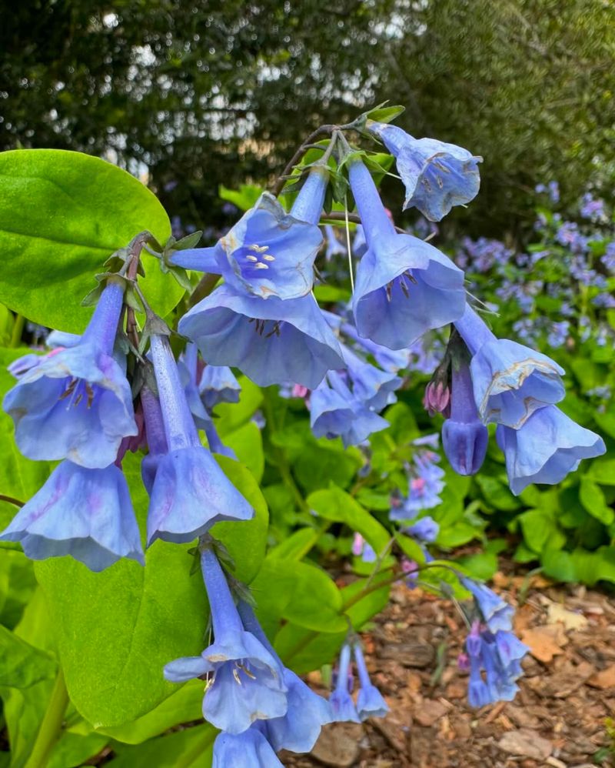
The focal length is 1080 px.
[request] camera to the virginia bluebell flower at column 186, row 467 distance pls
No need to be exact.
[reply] About 135 mm
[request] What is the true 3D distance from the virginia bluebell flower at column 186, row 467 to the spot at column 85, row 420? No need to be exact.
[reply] About 14 mm
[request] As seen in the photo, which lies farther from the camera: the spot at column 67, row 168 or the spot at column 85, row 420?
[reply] The spot at column 67, row 168
